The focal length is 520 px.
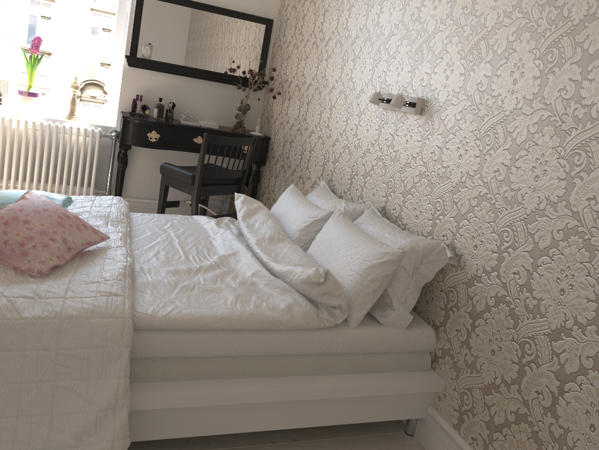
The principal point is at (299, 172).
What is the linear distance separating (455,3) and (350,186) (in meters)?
1.05

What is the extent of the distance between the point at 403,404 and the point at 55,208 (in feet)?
4.64

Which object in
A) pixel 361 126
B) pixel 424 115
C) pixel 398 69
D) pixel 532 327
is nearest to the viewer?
pixel 532 327

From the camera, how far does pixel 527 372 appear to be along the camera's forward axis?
1536mm

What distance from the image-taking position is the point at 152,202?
13.6 feet

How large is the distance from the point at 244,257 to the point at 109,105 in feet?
8.48

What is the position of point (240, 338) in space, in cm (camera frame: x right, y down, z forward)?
(-19, 53, 164)

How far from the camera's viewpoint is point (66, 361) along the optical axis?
1.37 metres

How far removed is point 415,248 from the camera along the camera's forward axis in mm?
1928

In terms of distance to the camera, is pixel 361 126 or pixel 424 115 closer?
pixel 424 115

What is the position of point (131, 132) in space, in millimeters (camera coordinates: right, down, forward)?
(-1174, -285, 3615)

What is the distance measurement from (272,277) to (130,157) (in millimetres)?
2523

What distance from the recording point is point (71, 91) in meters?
4.01

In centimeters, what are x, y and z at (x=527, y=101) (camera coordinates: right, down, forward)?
(73, -23, 165)

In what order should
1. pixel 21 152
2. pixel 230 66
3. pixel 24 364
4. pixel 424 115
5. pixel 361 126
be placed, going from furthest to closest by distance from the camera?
pixel 230 66, pixel 21 152, pixel 361 126, pixel 424 115, pixel 24 364

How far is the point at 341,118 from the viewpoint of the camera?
289cm

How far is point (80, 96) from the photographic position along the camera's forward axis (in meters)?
4.04

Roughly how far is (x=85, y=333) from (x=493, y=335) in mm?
1245

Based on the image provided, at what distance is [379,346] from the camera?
72.5 inches

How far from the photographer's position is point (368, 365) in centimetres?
182

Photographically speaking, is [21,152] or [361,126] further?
[21,152]

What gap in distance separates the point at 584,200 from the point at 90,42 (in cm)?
341

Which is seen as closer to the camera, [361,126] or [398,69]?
[398,69]
